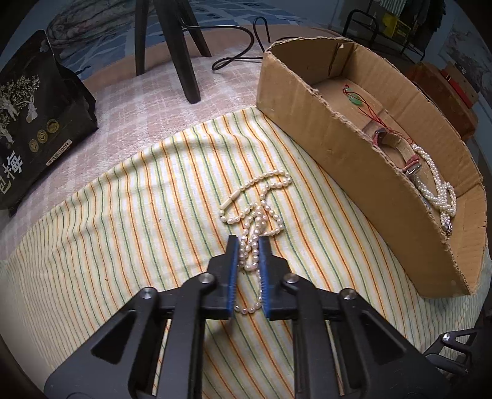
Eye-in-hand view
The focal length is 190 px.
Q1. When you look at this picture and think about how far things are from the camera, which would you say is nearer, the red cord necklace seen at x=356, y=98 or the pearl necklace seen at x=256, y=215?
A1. pearl necklace

